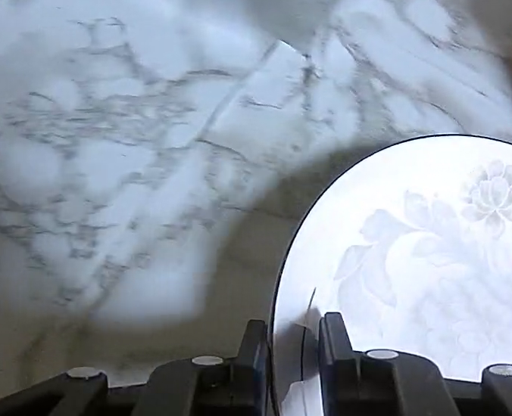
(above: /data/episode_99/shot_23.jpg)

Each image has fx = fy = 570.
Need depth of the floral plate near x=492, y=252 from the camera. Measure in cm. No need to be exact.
21 cm.
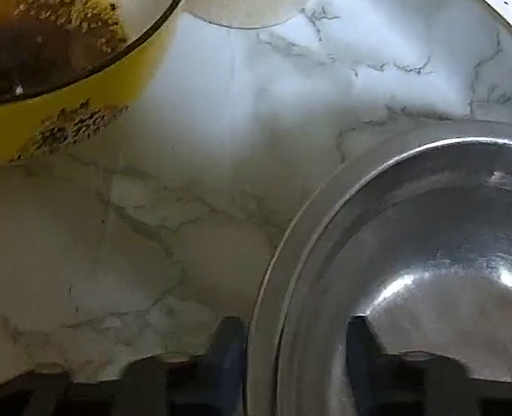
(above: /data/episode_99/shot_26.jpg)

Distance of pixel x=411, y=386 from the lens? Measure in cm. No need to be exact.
10 cm.
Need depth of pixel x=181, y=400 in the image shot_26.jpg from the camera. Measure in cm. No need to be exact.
9 cm.
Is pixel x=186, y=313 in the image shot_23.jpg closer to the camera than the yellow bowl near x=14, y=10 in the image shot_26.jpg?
Yep.
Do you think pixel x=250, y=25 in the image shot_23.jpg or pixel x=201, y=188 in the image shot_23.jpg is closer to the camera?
Pixel x=201, y=188 in the image shot_23.jpg.
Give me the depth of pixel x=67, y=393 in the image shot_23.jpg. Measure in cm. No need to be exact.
9 cm.
